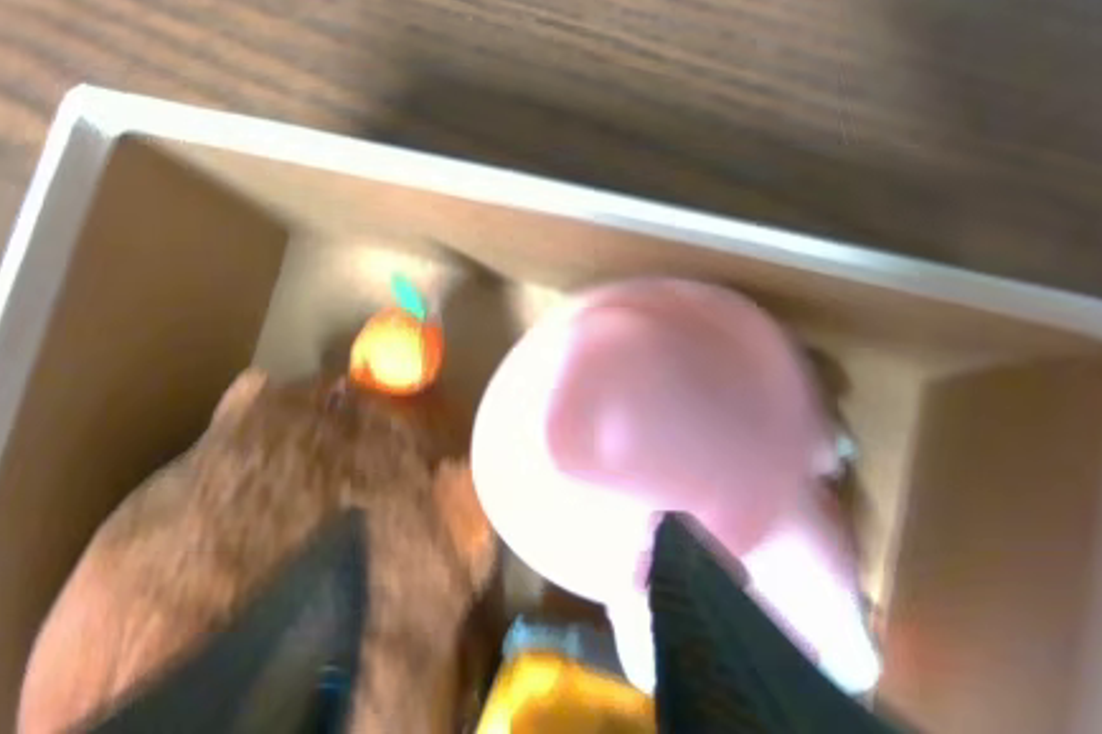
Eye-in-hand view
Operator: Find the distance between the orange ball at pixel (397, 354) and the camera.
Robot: 18.5 centimetres.
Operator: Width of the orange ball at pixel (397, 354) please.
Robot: 2.0 centimetres.
